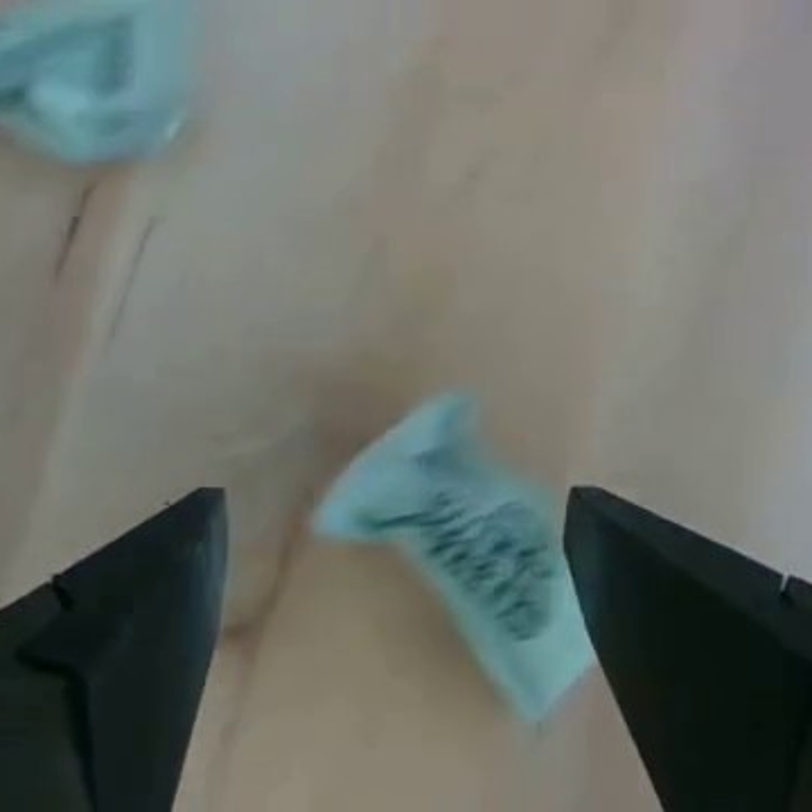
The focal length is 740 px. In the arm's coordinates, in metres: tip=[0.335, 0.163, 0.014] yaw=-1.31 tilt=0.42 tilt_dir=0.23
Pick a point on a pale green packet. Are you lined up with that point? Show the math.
Pale green packet: pixel (62, 75)
Where the gripper would land: (406, 517)
Error right in the image ~ -0.058 m
Error up in the image ~ 0.074 m
Image right, in the arm's axes = (cos(yaw), sin(yaw)) = (cos(-1.31), sin(-1.31)) = (0.258, -0.966)
Image up, in the arm's axes = (-sin(yaw), cos(yaw)) = (0.966, 0.258)
Move = error right * image right + error up * image up = -0.058 * (0.258, -0.966) + 0.074 * (0.966, 0.258) = (0.057, 0.075) m
Goal = tip + move = (0.335, 0.163) + (0.057, 0.075) = (0.392, 0.238) m
Length of the move = sqrt(0.057**2 + 0.075**2) = 0.094 m
Lined up (within 0.02 m)? 0.094 >= 0.02, so no
